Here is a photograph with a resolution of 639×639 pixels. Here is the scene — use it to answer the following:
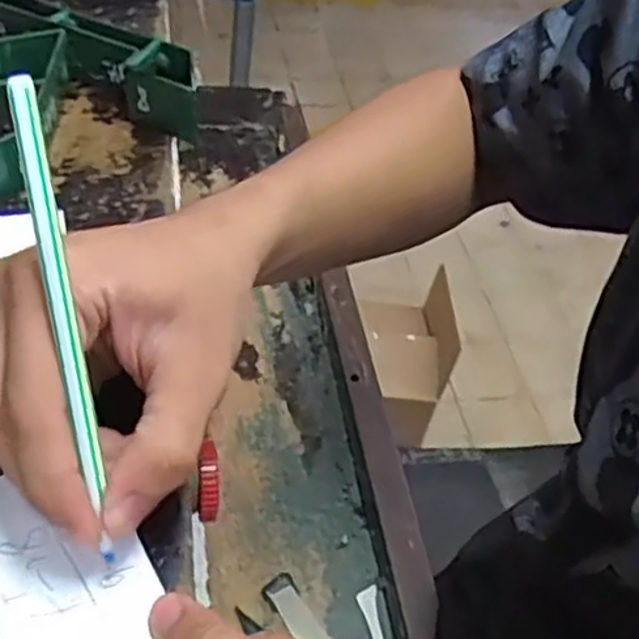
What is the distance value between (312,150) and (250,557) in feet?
1.114

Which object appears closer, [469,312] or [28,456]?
[28,456]

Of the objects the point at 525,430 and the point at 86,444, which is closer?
the point at 86,444

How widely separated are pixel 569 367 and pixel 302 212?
199.3 centimetres

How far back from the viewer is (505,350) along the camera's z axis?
7.253ft

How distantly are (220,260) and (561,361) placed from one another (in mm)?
2063

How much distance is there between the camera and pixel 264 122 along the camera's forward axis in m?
1.046

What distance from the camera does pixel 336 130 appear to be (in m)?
0.403

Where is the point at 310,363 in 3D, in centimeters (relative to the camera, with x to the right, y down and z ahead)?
(-0.8, 4.1, 75.6)

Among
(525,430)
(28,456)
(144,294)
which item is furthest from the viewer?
(525,430)

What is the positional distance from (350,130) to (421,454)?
155.8 centimetres

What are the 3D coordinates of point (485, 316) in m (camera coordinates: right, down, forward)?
(0.457, -0.007, 2.285)

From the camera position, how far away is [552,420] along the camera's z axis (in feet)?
6.922

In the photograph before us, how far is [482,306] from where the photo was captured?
230.0 centimetres

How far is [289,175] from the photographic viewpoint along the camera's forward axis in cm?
34.8

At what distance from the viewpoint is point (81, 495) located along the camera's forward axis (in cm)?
23.7

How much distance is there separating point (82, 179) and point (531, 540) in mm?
294

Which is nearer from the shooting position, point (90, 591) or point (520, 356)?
point (90, 591)

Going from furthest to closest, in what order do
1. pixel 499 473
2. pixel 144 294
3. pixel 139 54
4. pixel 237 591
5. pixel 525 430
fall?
pixel 525 430 > pixel 499 473 > pixel 237 591 > pixel 139 54 > pixel 144 294

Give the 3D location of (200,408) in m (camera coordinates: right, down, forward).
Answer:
(-0.037, 0.028, 0.254)

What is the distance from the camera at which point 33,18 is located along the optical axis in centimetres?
45.6

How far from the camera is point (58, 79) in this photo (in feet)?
1.442

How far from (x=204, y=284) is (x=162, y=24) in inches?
12.60
